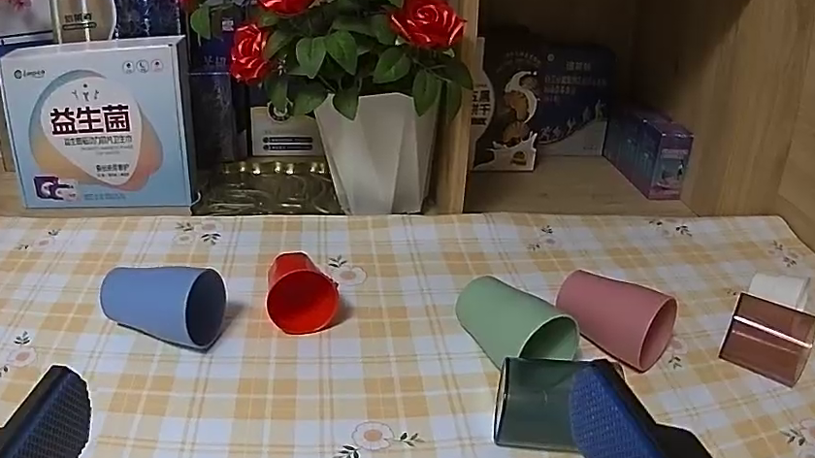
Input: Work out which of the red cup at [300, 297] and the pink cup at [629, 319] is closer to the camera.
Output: pink cup
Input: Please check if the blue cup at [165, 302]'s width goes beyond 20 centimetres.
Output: No
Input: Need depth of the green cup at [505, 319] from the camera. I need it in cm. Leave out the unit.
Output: 47.7
